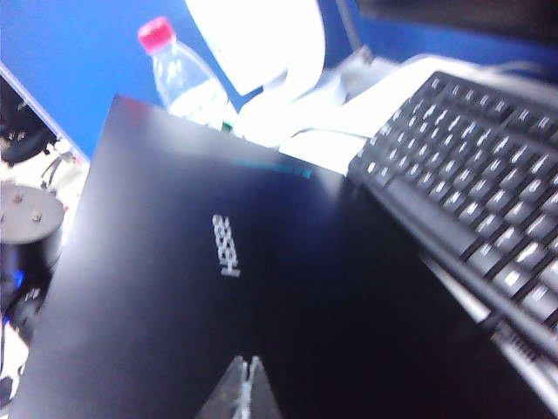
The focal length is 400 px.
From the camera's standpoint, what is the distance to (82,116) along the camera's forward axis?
0.68 metres

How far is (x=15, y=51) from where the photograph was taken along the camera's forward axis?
23.77 inches

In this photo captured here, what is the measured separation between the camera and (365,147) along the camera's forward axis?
44.1 cm

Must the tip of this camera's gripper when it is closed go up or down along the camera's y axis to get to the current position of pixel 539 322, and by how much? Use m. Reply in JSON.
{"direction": "down", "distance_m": 0.032}

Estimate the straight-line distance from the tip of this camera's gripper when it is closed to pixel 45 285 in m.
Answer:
0.30

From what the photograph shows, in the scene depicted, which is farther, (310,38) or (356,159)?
(310,38)

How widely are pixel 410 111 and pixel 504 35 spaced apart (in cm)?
15.0

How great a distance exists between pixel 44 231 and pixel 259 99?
19.39 inches

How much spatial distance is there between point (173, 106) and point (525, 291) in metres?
0.36

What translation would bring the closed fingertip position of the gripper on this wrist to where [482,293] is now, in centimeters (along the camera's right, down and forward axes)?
(14.4, 2.1, 17.5)

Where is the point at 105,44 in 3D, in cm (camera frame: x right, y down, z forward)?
(-28.4, -26.2, 63.7)

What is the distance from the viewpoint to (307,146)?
541 millimetres

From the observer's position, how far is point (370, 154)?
42.8 cm

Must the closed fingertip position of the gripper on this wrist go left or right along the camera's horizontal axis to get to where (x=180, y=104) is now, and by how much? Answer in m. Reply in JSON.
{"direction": "left", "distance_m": 0.103}

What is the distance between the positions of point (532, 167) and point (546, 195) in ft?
0.09

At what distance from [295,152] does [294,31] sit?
16.8 centimetres

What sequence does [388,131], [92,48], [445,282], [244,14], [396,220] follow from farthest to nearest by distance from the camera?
[92,48] > [244,14] > [388,131] > [396,220] > [445,282]

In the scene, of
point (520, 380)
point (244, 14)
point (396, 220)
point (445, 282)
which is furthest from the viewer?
point (244, 14)

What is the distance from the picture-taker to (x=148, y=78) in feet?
2.23

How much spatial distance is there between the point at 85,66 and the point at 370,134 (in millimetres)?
475

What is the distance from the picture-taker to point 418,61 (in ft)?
1.88

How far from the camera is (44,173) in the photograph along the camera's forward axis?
248.7 centimetres

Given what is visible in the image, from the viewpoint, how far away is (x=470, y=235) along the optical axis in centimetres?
29.9

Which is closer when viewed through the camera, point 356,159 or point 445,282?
point 445,282

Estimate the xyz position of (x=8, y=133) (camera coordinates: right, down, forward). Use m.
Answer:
(-1.611, -0.433, 2.323)

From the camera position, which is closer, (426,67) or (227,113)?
(227,113)

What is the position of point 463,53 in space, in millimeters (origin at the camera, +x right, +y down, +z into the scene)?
(230, -198, 511)
